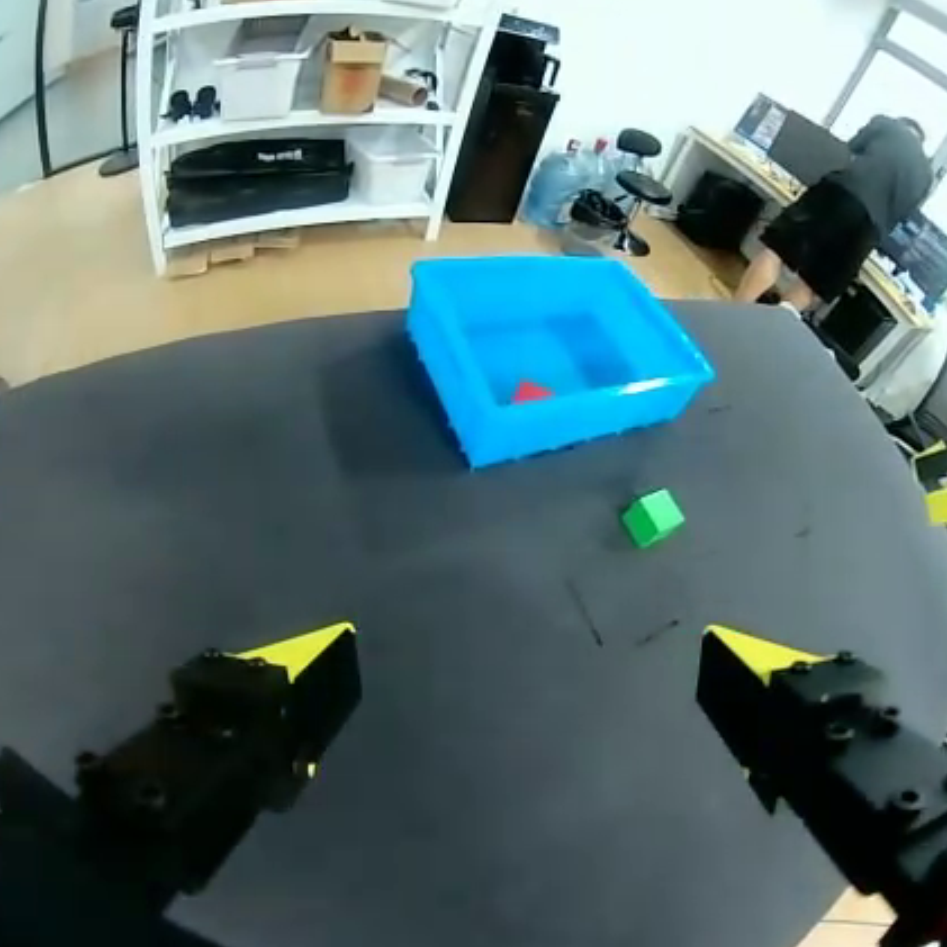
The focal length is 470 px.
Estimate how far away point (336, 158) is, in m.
1.40
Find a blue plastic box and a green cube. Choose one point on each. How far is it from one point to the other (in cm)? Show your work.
Blue plastic box: at (563, 325), depth ≈ 46.9 cm
Green cube: at (653, 516), depth ≈ 33.4 cm
Difference across the image ≈ 18.7 cm
Depth difference = 46.9 - 33.4 = 13.5 cm
Distance = sqrt(difference across the image^2 + depth difference^2) = sqrt(18.7^2 + 13.5^2) = 23.1 cm
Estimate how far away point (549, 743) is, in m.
0.25
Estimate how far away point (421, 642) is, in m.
0.26
